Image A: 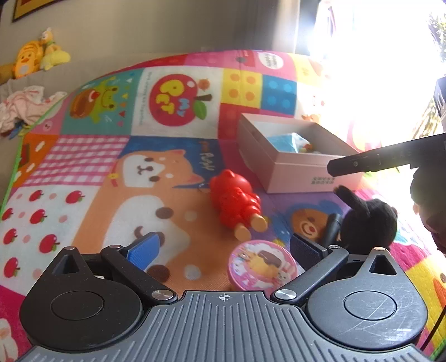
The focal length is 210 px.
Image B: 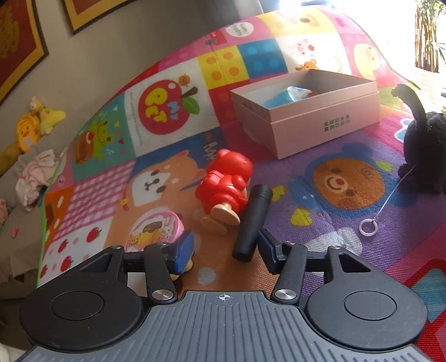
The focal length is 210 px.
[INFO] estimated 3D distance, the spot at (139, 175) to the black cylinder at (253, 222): 281 mm.
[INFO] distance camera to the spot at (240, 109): 354 mm.
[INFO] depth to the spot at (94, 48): 908 mm.
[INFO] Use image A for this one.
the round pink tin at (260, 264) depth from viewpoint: 152 mm.
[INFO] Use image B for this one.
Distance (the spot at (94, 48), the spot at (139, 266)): 1432 mm.
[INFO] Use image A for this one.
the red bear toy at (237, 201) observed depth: 214 mm.
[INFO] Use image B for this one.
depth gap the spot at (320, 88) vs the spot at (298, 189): 172 mm.
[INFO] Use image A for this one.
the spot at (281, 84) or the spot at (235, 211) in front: The spot at (235, 211).
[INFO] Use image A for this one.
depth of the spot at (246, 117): 429 mm.
